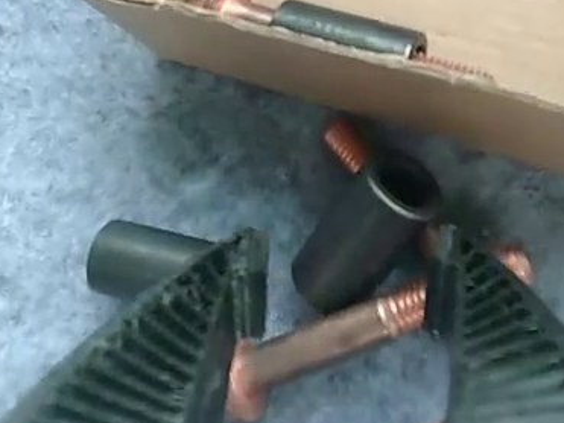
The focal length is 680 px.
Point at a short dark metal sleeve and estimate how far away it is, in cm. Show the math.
Location: (347, 29)
Opposite edges: (276, 11), (425, 48)
Size in pixels = sqrt((425 - 276)**2 + (48 - 11)**2) = 154 px
True size ~ 3.5 cm
Depth = focal length * true size / size in pixels = 680 * 3.5 / 154 = 15.5 cm
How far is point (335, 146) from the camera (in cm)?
15.8
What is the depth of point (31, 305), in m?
0.175
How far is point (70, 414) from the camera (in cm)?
8.2
